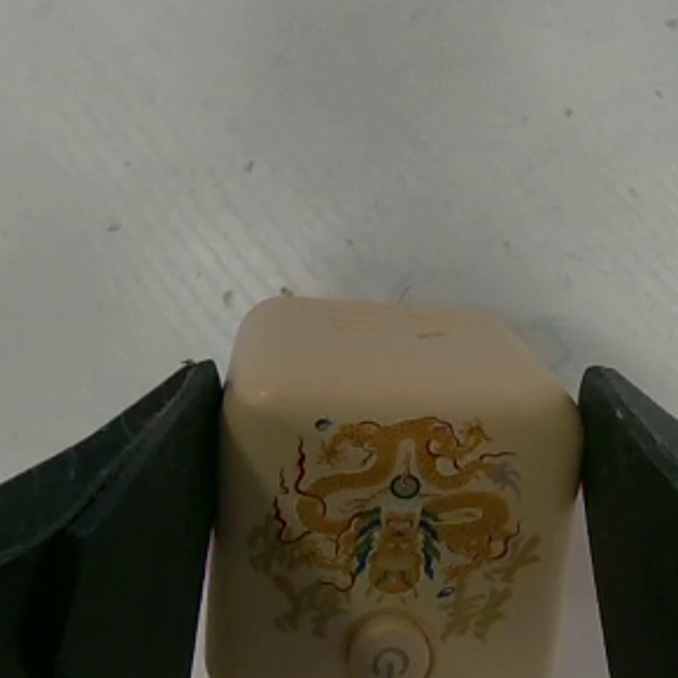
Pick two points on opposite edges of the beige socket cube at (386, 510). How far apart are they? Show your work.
Physical span ≈ 5.2 cm
Edges: (220, 499), (568, 524)
Span in pixels = √((568 - 220)² + (524 - 499)²) = 349 px
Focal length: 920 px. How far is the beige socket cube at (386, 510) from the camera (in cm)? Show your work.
Distance = focal length · physical span / span in pixels = 920 · 5.2 / 349 = 13.7 cm
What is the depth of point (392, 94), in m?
0.220
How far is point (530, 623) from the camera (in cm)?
14.3
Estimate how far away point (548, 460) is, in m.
0.136
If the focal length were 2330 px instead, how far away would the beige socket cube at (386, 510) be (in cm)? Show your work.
Distance = focal length · physical span / span in pixels = 2330 · 5.2 / 349 = 34.7 cm
